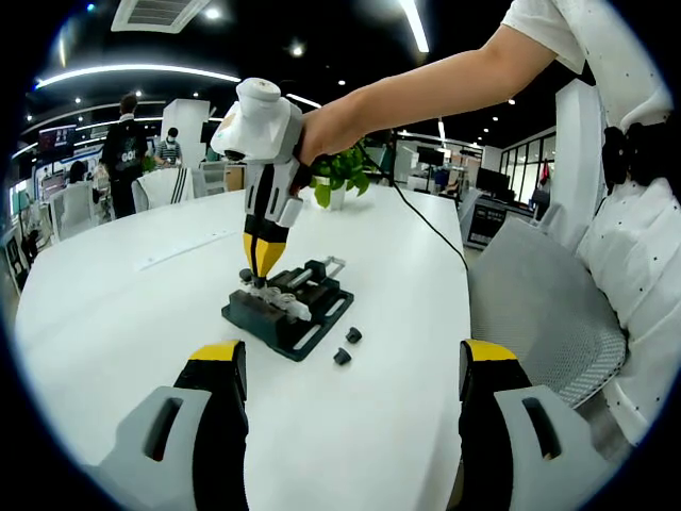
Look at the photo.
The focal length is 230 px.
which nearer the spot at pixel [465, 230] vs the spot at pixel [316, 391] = The spot at pixel [316, 391]
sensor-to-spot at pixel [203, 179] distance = 103.5 cm
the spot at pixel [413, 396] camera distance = 18.7 cm
